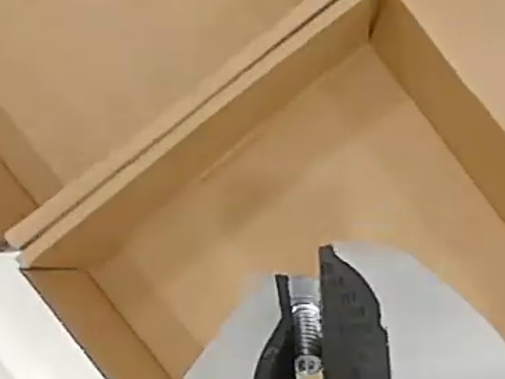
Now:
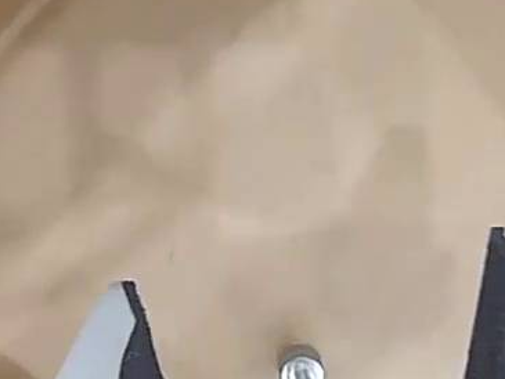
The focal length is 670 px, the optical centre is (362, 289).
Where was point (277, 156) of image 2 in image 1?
[316, 231]
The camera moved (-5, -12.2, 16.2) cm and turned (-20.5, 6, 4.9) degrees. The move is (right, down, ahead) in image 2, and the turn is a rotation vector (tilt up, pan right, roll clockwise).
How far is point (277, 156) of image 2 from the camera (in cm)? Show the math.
Match in image 1: (316, 231)
Lens distortion: small
With the camera's turn undone = (316, 231) rotated by (20.5, -6, -4.9) degrees = (219, -24)
Parallax in y = -24 - 156 = -180 px
Pixels from centre = -24 - 289 = -313 px
Depth = (focal length × move down - pixels from centre × move ahead) / parallax = (670 × (-12.2) - (-313) × 16.2) / (-180) = (-8174 - (-5070.6)) / (-180) = -3103.4 / (-180) = 17.2 cm
